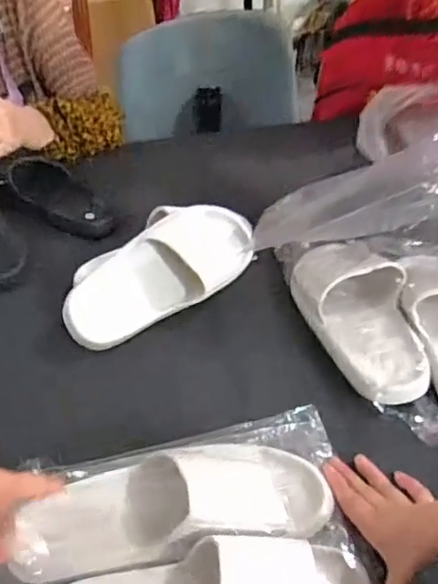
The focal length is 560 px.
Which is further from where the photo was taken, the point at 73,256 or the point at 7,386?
the point at 73,256

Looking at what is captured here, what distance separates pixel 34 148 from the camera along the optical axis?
3.109ft

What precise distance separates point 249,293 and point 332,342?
0.520 ft

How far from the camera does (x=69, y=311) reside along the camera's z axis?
66.2 centimetres

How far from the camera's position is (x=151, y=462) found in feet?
1.595

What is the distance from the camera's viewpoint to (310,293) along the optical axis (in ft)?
2.290

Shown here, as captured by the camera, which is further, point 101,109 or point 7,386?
point 101,109

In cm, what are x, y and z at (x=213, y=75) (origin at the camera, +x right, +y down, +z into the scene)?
(-1.5, -53.0, 168.2)

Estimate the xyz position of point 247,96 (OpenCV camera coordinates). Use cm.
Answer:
(7.5, -48.3, 168.9)

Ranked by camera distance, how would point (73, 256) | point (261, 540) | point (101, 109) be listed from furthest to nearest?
point (101, 109)
point (73, 256)
point (261, 540)

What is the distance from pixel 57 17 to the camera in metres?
1.103

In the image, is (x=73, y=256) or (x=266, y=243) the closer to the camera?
(x=266, y=243)

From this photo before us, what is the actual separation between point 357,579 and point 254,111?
1.447 metres

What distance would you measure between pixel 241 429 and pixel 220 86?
4.241ft

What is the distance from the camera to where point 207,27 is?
164.1 centimetres

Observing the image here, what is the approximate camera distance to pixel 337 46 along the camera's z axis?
1.138 meters

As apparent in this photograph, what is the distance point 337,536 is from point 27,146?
2.453 feet

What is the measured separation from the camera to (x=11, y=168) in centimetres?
90.6

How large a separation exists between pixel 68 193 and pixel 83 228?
70mm

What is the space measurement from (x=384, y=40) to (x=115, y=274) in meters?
0.674

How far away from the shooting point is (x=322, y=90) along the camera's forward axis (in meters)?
1.177

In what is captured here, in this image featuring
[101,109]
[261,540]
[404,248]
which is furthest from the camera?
[101,109]

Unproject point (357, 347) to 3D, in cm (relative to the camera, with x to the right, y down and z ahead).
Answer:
(15.4, 6.7, 63.3)
